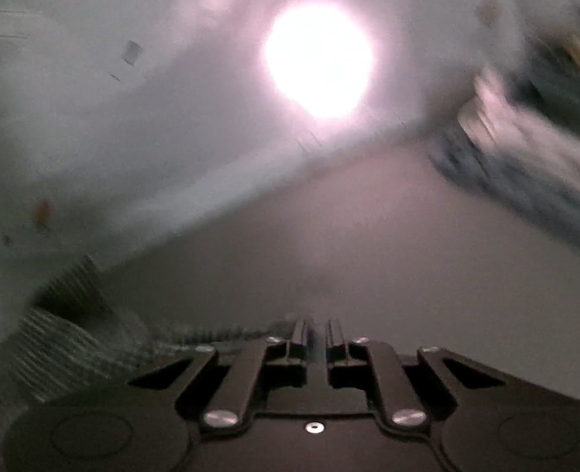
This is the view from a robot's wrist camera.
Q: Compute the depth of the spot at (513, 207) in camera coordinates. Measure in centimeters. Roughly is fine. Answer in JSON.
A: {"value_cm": 29}
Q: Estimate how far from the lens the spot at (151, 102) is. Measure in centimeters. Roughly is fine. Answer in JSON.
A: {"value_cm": 35}
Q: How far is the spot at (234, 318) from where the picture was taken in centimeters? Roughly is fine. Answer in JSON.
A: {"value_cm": 30}
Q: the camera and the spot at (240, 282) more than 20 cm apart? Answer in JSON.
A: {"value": true}
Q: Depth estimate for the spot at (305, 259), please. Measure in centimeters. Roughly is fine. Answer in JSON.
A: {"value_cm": 34}
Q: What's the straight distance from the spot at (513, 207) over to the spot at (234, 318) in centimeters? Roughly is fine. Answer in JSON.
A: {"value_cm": 33}
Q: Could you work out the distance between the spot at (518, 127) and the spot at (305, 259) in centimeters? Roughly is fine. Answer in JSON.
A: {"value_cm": 28}
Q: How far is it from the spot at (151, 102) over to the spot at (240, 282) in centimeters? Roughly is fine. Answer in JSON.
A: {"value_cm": 25}
